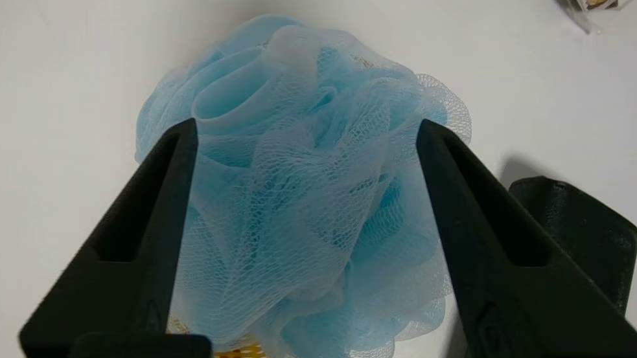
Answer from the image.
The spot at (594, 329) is 8 in above the tabletop.
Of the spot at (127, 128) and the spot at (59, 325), the spot at (59, 325) is higher.
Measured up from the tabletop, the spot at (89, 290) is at 8 in.
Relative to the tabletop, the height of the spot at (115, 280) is 8 in.
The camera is 11 in above the tabletop.
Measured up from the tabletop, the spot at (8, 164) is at 0 in.
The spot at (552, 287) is 8 in above the tabletop.
